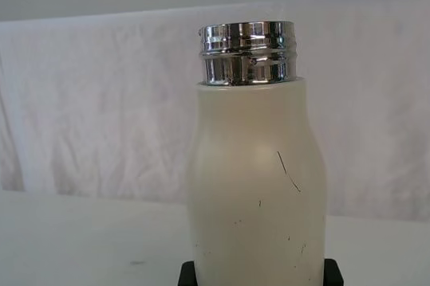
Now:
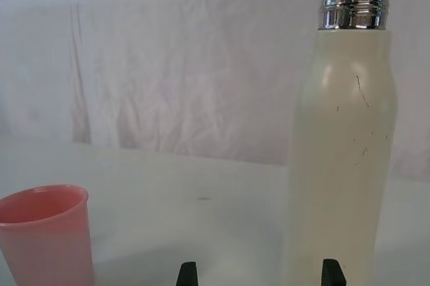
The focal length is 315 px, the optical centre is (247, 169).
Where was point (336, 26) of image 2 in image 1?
[225, 82]
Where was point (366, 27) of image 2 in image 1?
[267, 81]
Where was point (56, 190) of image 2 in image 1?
out of view
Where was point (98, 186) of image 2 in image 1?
[10, 250]
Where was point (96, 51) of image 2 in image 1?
[21, 85]
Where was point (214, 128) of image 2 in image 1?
[160, 167]
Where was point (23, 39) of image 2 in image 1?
out of view
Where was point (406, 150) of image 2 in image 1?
[368, 182]
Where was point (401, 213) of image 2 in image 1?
[365, 266]
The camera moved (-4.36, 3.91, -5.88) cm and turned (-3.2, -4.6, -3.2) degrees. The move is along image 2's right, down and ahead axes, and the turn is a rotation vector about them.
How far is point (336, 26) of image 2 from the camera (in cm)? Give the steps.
Same point in image 1: (225, 82)
Lens distortion: small
With the camera's turn undone = (225, 82) rotated by (3.2, 4.6, 3.2) degrees = (256, 63)
Disparity in x = 256 − 336 = -80 px
Pixels from centre = 256 − 247 = 9 px
Depth = (focal length × move right − pixels from centre × move ahead) ÷ disparity = (315 × (-4.36) − 9 × (-5.88)) ÷ (-80) = (-1373.4 − (-52.92)) ÷ (-80) = -1320.48 ÷ (-80) = 16.5 cm
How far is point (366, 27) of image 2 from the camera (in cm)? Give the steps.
Same point in image 1: (267, 81)
Lens distortion: small
With the camera's turn undone = (267, 81) rotated by (3.2, 4.6, 3.2) degrees = (299, 63)
Disparity in x = 299 − 366 = -67 px
Pixels from centre = 299 − 247 = 52 px
Depth = (focal length × move right − pixels from centre × move ahead) ÷ disparity = (315 × (-4.36) − 52 × (-5.88)) ÷ (-67) = (-1373.4 − (-305.76)) ÷ (-67) = -1067.64 ÷ (-67) = 15.9 cm
